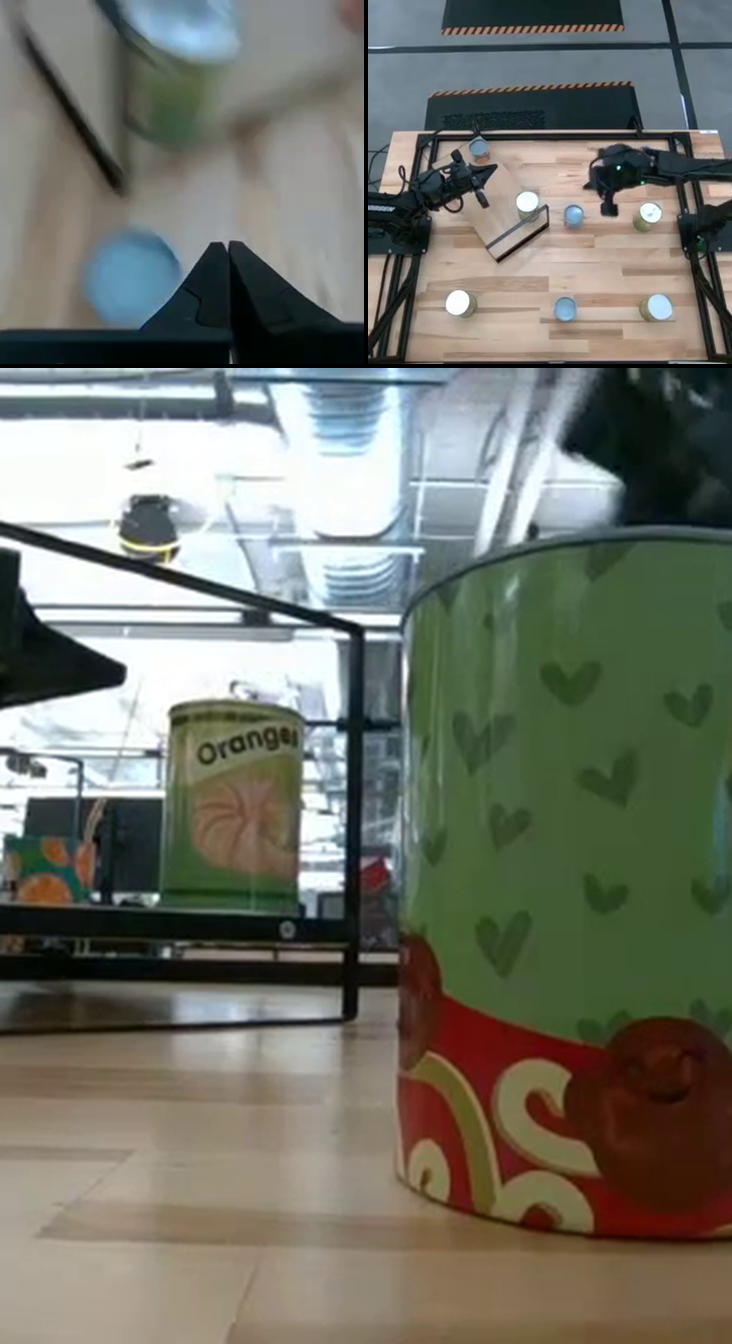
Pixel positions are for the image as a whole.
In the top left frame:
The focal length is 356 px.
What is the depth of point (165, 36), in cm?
19.9
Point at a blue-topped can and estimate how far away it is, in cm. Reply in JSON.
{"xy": [130, 272], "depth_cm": 23.2}
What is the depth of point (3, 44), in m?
0.347
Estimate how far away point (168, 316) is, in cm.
6.2
